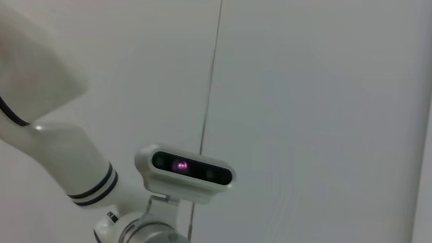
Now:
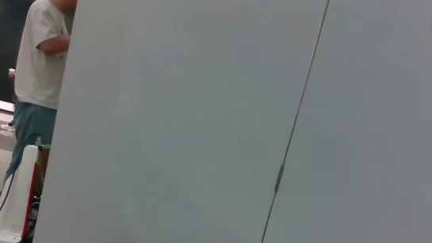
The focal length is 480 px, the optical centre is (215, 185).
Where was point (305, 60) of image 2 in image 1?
[198, 122]
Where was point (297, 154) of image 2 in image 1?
[203, 212]
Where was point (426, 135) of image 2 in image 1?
[319, 181]
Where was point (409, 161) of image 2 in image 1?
[308, 206]
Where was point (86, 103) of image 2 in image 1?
out of view
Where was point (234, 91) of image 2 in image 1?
[133, 158]
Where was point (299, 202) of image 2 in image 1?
out of view
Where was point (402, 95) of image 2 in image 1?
[292, 145]
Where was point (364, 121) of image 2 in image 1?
[262, 173]
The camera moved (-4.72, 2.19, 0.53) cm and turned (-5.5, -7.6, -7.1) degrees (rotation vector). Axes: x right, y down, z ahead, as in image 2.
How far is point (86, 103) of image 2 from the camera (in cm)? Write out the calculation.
In image 1: out of view, so can't triangulate
Estimated depth ≈ 78.5 cm
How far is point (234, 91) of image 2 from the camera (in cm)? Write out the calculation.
In image 1: (133, 158)
Lens distortion: small
Without the rotation = (133, 158) rotated by (5.5, 7.6, 7.1) degrees = (204, 106)
Disparity in x = 204 − 234 = -30 px
Pixels from centre = 204 − 215 = -11 px
Depth = (focal length × move right − pixels from centre × move ahead) / disparity = (480 × (-4.72) − (-11) × 0.53) / (-30) = (-2265.6 − (-5.83)) / (-30) = -2259.77 / (-30) = 75.3 cm
